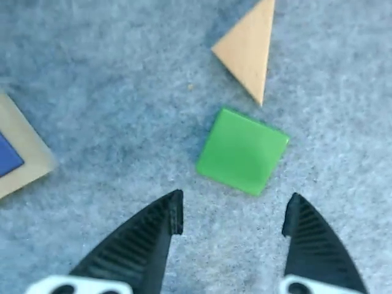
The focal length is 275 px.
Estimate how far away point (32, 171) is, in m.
0.140
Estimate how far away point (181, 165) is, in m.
0.143
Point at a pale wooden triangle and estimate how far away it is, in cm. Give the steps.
Position in the image: (248, 48)
Edges: (213, 46), (268, 53)
Size in the image = sqrt((268 - 213)^2 + (53 - 46)^2) = 55 px
Real size ≈ 2.3 cm
Depth = focal length * real size / size in the image = 275 * 2.3 / 55 = 11.5 cm
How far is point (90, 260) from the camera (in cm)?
8.3
